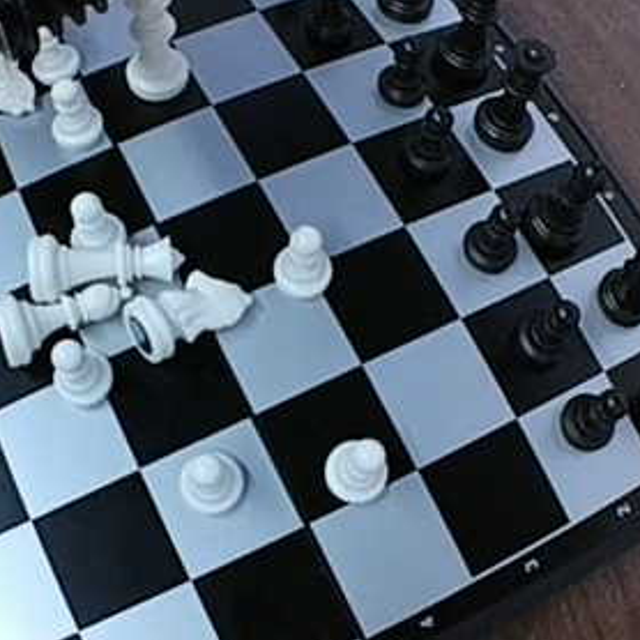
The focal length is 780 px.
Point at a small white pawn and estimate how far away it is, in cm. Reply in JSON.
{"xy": [360, 461], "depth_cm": 19.1}
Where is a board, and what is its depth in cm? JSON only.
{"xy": [113, 638], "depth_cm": 19.1}
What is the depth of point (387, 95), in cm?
22.4
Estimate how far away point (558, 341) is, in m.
0.197
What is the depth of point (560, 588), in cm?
19.1
